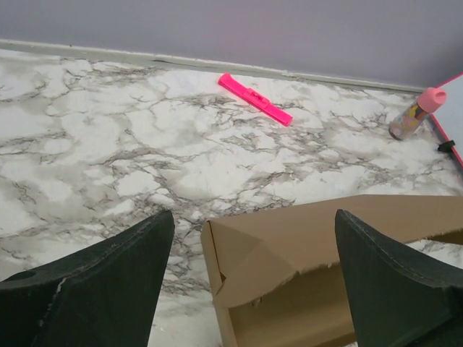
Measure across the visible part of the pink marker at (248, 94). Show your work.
Actual span ≈ 16.0 cm
Edges: (220, 76), (290, 122)
Apparent span = sqrt((290 - 220)^2 + (122 - 76)^2) = 84 px
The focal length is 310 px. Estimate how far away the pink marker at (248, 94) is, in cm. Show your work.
Depth = focal length * actual span / apparent span = 310 * 16.0 / 84 = 59.0 cm
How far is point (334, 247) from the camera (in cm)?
22.5
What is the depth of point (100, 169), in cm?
45.2
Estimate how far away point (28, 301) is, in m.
0.06
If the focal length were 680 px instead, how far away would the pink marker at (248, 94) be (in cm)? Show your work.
Depth = focal length * actual span / apparent span = 680 * 16.0 / 84 = 129.5 cm
